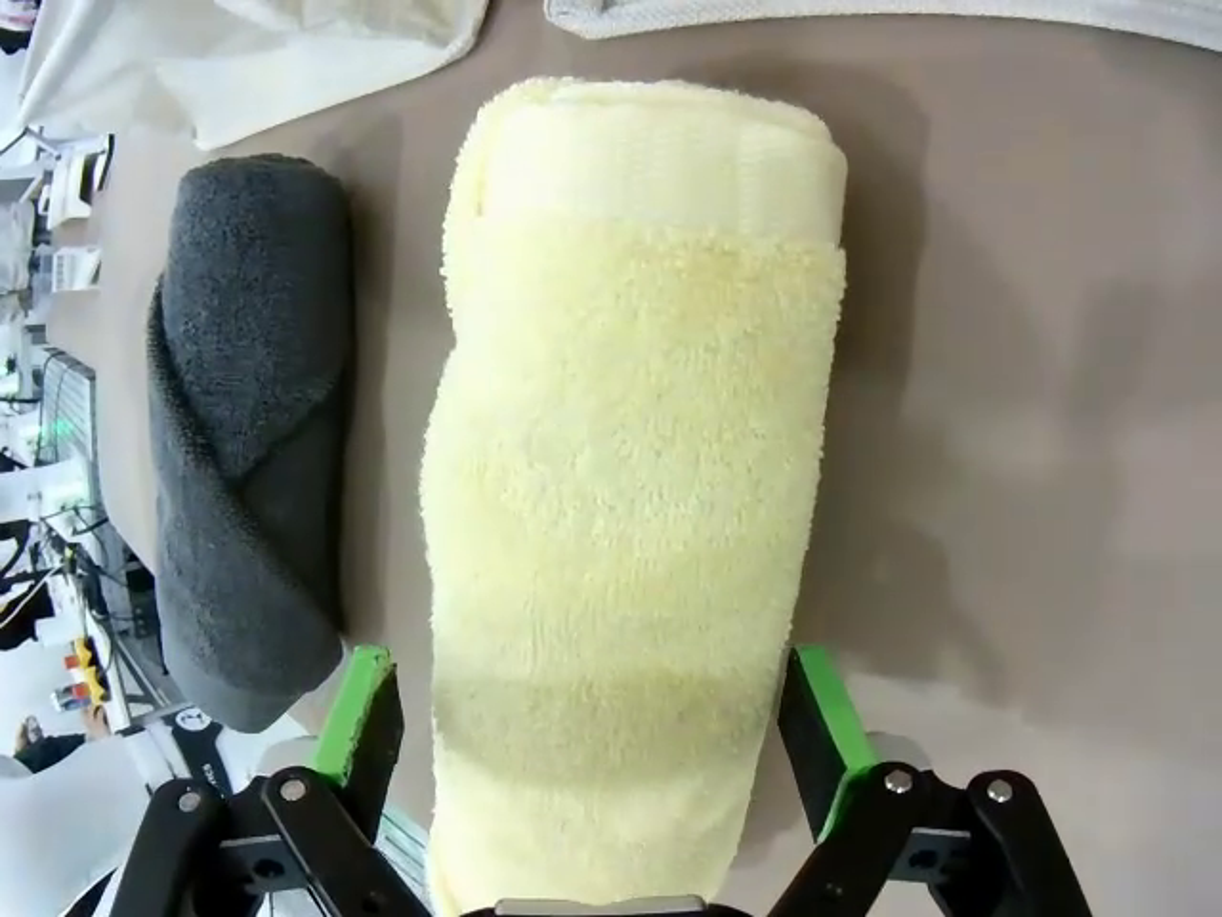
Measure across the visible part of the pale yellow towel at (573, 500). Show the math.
Real size ≈ 7.6 cm
Endpoints: (421, 486), (809, 522)
Size in the image = √((809 − 421)² + (522 − 486)²) = 390 px
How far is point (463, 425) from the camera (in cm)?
12.6
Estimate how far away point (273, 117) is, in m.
0.287
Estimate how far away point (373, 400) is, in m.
0.261
